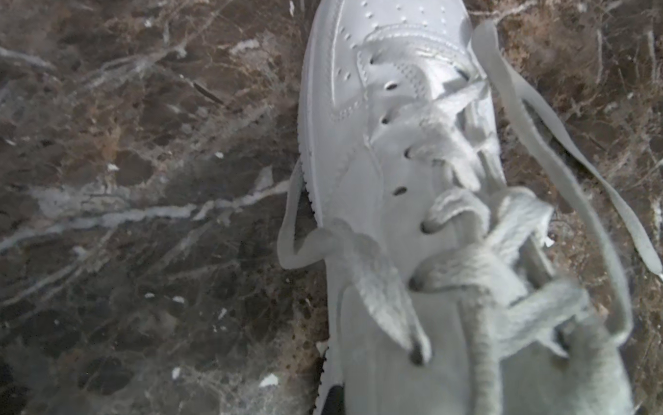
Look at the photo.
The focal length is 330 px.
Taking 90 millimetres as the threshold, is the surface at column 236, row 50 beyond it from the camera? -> Yes.
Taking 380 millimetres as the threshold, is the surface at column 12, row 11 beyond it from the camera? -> No.
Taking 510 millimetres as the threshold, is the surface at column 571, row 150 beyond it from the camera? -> No.
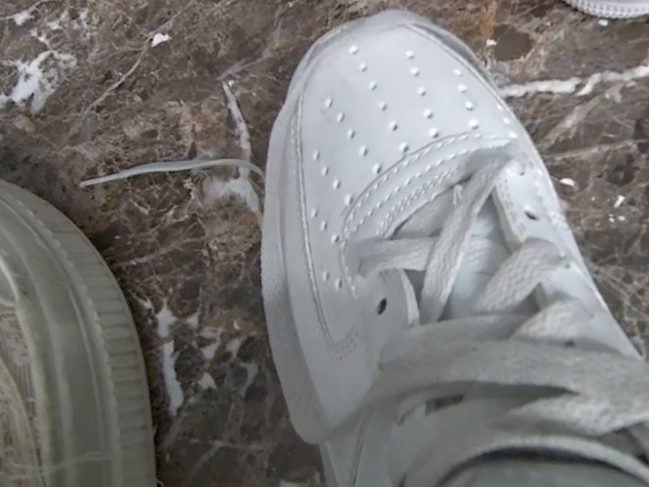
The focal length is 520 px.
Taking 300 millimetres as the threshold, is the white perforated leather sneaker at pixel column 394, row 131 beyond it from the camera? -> No.
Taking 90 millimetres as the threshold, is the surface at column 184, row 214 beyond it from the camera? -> Yes.
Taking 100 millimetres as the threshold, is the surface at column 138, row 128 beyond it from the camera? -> Yes.
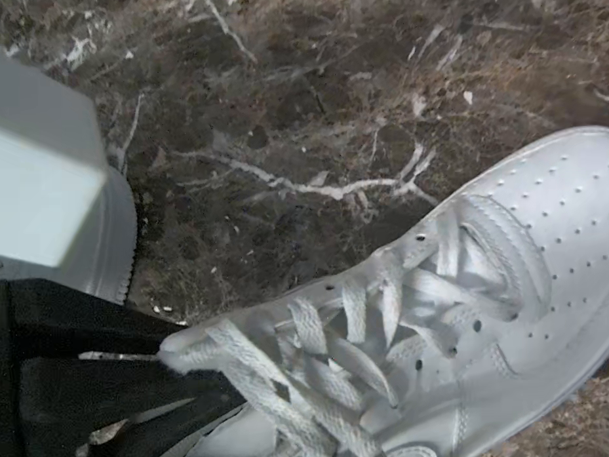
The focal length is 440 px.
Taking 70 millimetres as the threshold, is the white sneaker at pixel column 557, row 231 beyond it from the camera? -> Yes.
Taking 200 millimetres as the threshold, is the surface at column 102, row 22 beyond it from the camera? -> Yes.
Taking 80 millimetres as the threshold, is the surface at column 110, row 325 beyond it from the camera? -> Yes.
